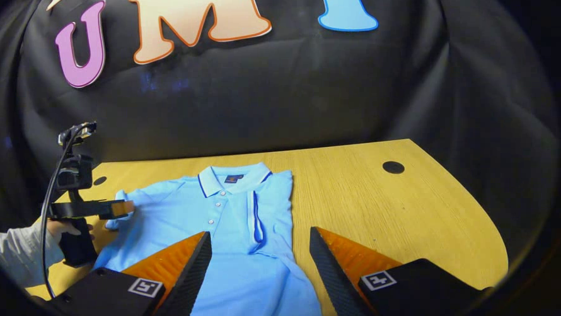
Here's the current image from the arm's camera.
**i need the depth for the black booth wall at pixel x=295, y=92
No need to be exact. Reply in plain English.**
I'd estimate 46 cm.

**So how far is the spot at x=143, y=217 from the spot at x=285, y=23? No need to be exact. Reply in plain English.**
Approximately 58 cm.

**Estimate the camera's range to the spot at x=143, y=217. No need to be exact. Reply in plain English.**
The spot at x=143, y=217 sits about 32 cm away.

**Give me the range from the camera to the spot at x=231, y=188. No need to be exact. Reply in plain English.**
It's roughly 40 cm from the lens.

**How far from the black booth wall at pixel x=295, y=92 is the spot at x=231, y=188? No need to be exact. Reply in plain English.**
Approximately 29 cm.

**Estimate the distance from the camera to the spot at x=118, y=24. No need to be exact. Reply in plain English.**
About 26 cm.

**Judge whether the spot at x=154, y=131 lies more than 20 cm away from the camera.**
yep

